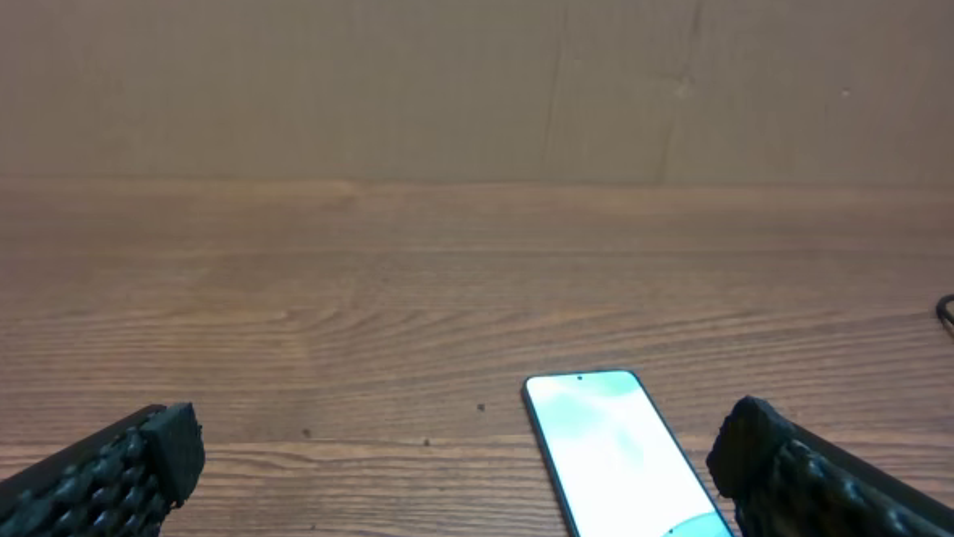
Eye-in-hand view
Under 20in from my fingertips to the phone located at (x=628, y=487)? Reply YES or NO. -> YES
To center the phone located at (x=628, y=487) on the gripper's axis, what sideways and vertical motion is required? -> right 3.9in and down 6.1in
